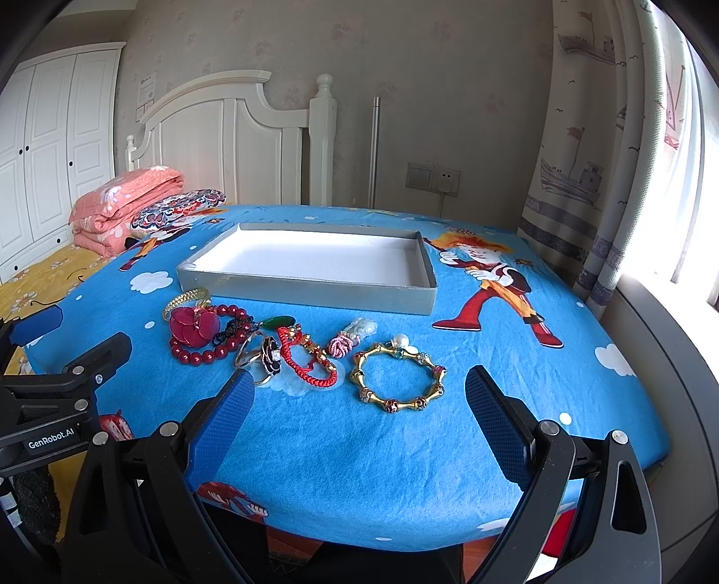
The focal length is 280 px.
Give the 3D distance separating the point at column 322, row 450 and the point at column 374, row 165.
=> ~83.0 cm
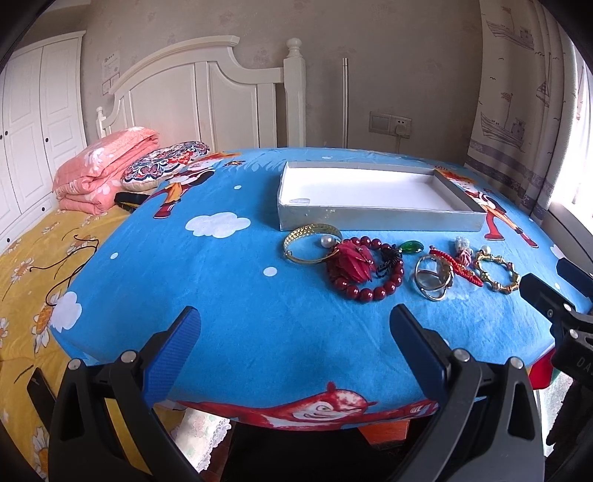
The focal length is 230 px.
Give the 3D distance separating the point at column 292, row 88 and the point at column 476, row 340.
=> ~93.7 cm
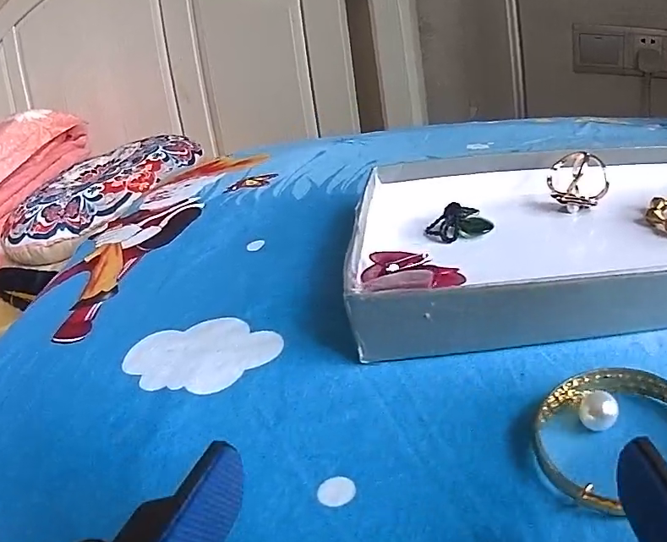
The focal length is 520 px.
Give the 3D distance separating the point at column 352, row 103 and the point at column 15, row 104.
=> ~104.5 cm
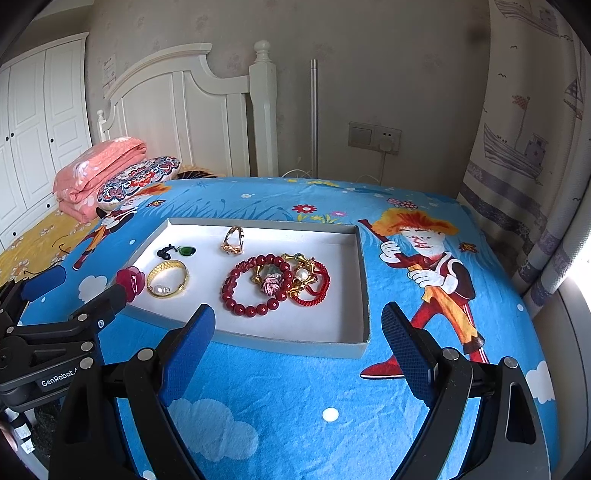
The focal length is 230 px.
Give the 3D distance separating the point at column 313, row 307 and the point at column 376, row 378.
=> ~9.8 cm
